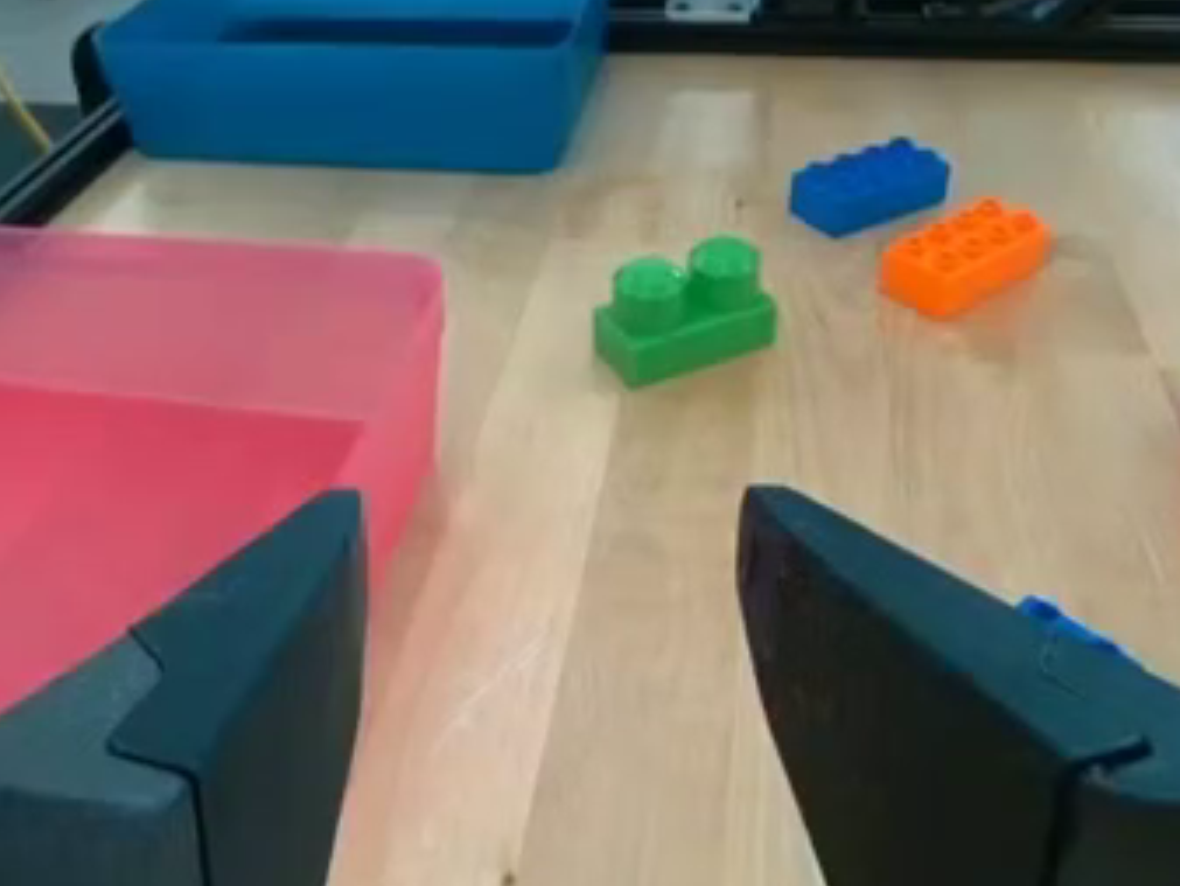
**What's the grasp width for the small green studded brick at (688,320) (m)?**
0.041 meters.

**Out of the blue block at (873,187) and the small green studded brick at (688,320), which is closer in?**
The small green studded brick.

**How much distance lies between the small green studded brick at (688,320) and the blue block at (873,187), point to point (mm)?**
136 millimeters.

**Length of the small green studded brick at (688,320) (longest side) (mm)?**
62 millimeters.

